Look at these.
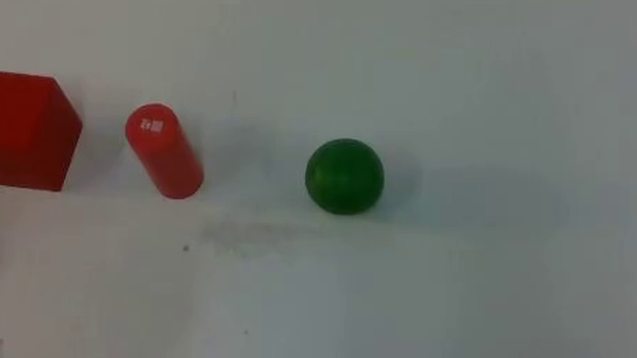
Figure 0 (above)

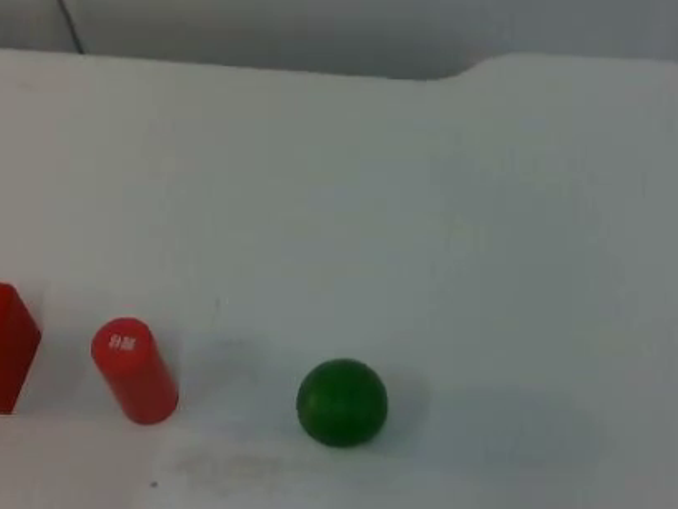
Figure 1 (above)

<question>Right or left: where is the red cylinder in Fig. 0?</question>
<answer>Left</answer>
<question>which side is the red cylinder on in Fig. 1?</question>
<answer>Left</answer>
